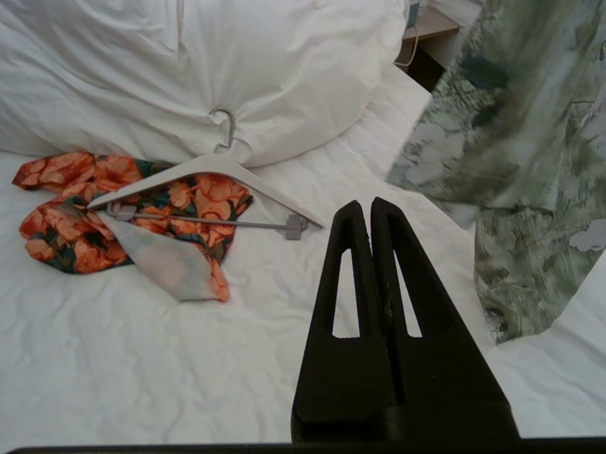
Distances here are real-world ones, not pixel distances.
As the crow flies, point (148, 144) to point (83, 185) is 14.4 cm.
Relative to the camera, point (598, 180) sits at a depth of 38.3 cm.
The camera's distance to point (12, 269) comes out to 74.0 cm.
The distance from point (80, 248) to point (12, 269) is 12.8 cm.
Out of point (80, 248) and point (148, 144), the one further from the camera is point (148, 144).
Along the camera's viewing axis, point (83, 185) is 81.9 cm out.
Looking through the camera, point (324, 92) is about 88.1 cm away.
